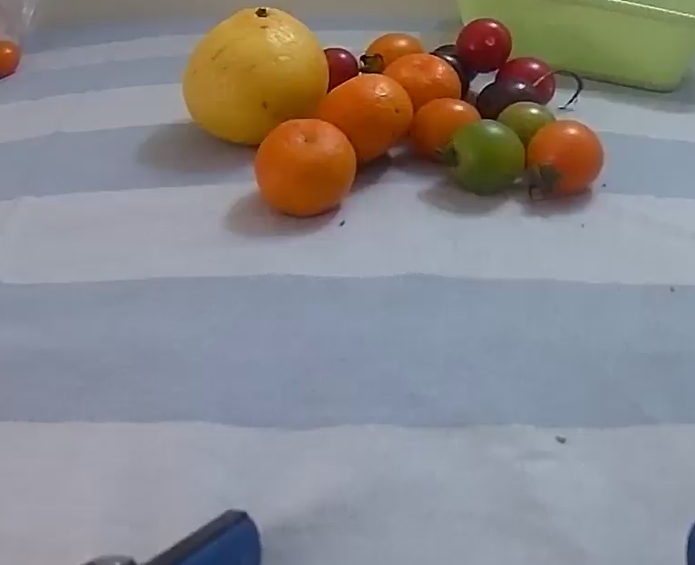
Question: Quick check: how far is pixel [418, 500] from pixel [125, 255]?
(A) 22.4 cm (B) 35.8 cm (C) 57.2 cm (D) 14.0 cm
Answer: D

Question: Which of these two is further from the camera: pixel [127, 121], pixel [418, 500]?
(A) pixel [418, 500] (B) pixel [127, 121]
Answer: B

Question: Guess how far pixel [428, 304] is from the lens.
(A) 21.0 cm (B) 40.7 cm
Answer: A

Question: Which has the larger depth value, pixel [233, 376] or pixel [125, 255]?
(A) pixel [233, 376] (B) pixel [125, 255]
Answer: B

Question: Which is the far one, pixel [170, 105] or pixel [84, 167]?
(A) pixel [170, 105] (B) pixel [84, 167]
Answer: A

